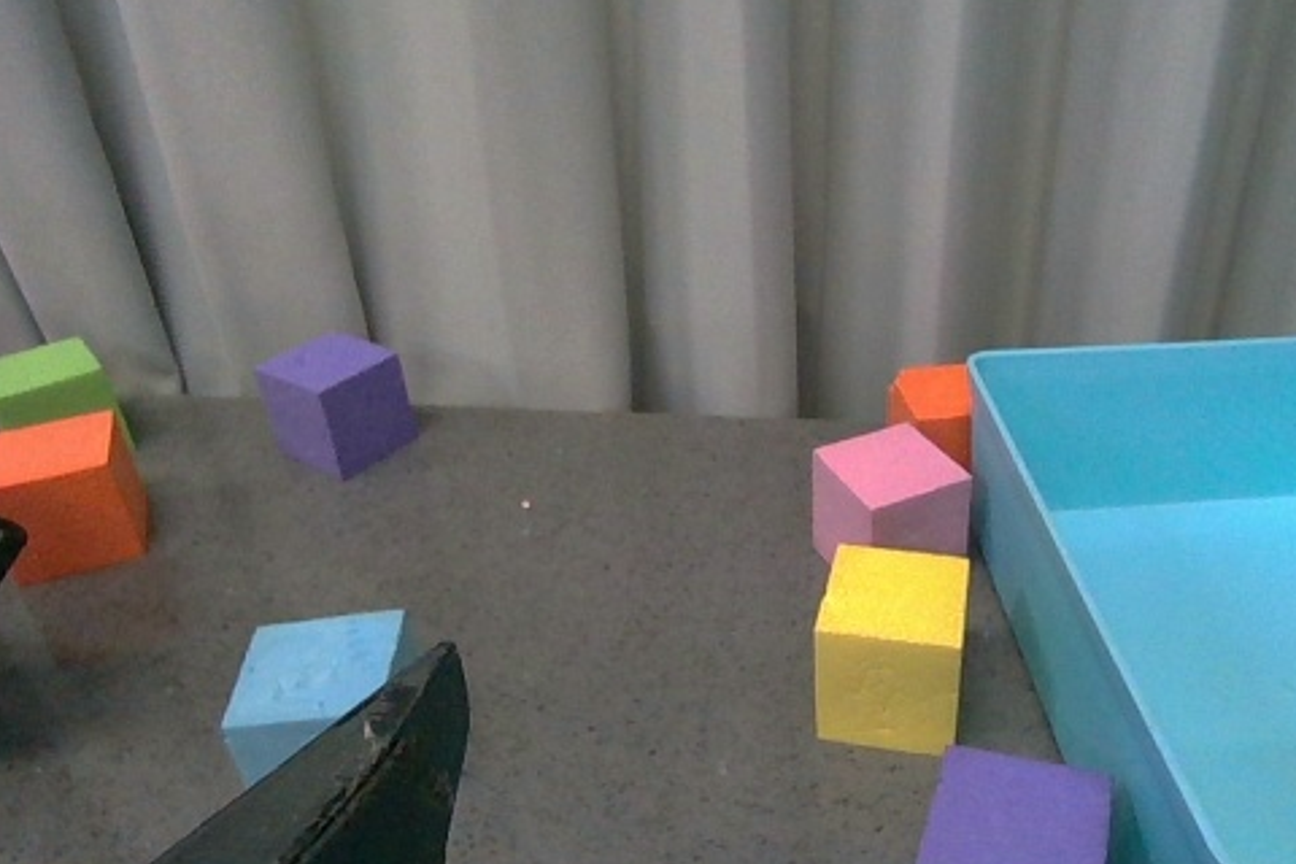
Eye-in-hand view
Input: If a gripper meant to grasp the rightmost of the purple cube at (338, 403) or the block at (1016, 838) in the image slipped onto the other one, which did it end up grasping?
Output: The purple cube
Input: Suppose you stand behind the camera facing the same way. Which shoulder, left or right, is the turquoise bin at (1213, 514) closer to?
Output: Right
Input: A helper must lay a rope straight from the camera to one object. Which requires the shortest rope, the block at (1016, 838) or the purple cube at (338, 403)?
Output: The block
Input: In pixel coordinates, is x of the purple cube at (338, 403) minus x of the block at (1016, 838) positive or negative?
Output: Negative
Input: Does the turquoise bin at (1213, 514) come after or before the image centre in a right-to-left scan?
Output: Before
